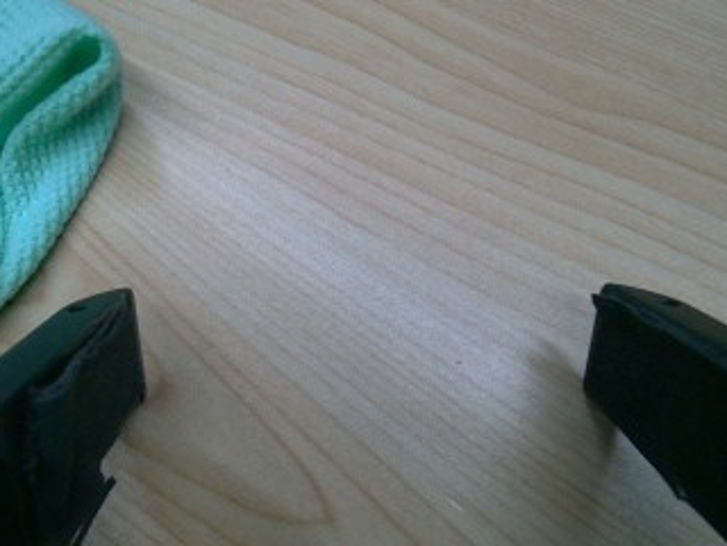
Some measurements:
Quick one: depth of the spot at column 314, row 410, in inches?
4 inches
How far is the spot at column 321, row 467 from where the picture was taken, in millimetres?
95 millimetres
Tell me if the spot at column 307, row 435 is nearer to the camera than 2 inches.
no
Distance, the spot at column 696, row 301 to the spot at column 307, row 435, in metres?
0.09 metres
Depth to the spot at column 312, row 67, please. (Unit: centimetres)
14 centimetres
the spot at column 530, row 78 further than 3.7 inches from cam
yes
